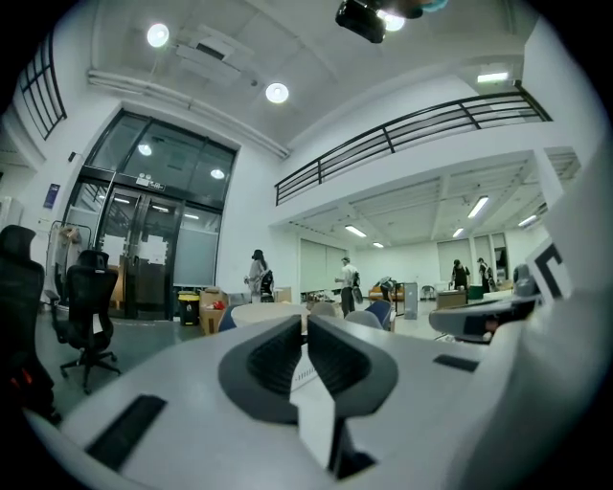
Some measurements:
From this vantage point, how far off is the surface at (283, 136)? 12.7 ft.
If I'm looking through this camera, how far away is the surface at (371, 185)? 6.4 ft.
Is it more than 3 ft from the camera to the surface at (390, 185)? Yes.
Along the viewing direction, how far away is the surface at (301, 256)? 14.9 ft.
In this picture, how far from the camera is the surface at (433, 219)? 10.9 ft.
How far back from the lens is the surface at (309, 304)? 13.9 ft.
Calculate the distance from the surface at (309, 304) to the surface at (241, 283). 7.2 ft.
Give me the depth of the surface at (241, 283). 9.9 ft.
